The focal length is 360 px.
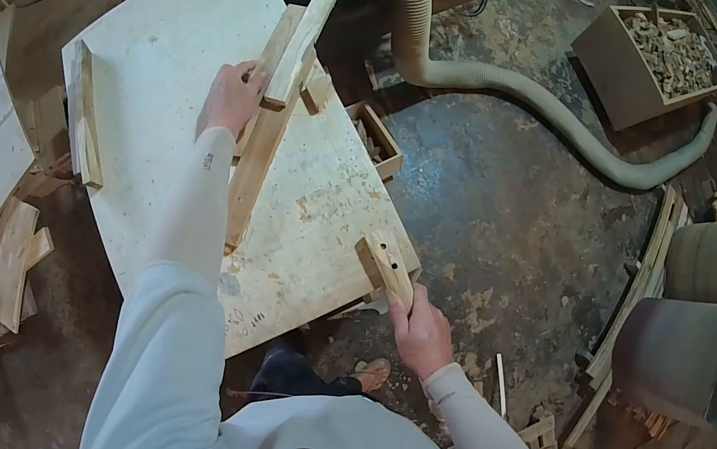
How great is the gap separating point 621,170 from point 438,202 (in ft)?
3.80

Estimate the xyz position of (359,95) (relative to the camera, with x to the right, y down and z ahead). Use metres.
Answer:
(0.012, -0.534, 1.445)

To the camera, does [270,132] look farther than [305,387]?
No

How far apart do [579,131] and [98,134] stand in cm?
202.2

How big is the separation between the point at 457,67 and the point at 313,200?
1268 millimetres

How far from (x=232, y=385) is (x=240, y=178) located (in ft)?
4.10

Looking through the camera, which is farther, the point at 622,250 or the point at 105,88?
the point at 622,250

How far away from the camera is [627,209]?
1.66 meters

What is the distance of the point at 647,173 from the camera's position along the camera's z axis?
1.67 meters

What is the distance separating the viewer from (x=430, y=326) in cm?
52.4

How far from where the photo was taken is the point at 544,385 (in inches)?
60.08

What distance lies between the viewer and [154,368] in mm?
228

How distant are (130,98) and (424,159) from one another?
49.43 inches

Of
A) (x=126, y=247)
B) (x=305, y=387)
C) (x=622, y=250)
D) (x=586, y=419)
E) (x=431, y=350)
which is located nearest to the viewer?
(x=431, y=350)

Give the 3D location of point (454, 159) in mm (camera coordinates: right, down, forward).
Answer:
(436, -294, 1599)

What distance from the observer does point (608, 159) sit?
1646mm

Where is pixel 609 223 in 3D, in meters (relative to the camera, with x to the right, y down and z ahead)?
(1.375, -0.023, 1.642)

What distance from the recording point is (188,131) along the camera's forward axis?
590mm

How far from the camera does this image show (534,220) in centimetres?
160.4

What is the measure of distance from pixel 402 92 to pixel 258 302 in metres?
1.32

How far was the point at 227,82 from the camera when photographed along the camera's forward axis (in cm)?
51.5

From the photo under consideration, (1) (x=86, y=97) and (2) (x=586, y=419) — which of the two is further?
(2) (x=586, y=419)

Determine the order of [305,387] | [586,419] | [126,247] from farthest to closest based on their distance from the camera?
[586,419] → [305,387] → [126,247]
